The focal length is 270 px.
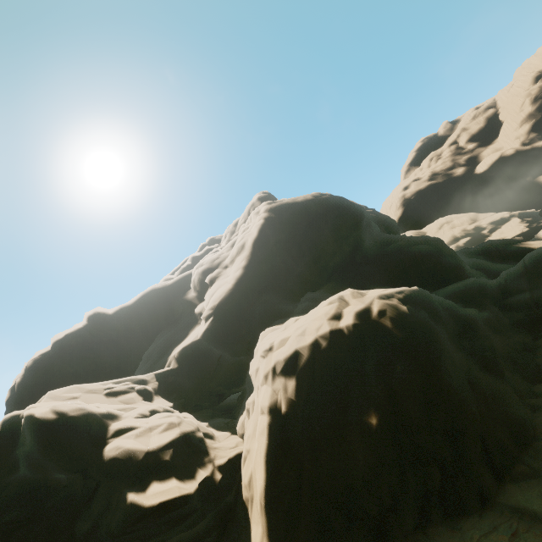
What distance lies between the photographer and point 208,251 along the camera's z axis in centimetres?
4506

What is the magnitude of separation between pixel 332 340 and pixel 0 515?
1206 centimetres

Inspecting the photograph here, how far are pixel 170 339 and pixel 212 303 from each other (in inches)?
321

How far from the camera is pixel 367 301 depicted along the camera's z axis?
11750 mm

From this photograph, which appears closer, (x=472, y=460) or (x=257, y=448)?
(x=472, y=460)

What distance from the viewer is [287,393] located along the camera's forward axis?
10273 millimetres

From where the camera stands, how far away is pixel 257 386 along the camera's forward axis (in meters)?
12.0

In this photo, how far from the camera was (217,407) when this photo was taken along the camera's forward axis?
61.0 ft

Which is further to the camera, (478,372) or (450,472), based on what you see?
(478,372)

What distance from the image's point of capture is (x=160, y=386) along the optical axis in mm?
18469

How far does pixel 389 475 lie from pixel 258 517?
423cm

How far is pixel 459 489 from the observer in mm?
7379

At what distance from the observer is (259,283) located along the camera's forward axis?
22.9 metres

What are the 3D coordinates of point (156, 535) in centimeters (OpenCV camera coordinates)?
(-351, 809, 828)

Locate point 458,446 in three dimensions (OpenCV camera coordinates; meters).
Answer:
(5.42, 5.07, 7.82)

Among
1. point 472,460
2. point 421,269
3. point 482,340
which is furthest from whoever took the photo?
point 421,269

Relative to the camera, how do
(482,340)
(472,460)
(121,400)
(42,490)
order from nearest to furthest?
(472,460) → (42,490) → (482,340) → (121,400)

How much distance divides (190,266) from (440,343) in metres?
35.9

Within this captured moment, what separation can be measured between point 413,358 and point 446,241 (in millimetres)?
72968

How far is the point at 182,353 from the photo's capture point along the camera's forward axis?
20203 mm

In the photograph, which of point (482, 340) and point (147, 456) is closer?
point (147, 456)

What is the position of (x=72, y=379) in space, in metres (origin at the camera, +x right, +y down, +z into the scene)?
(-22.32, 12.23, 30.45)

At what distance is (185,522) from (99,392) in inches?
336
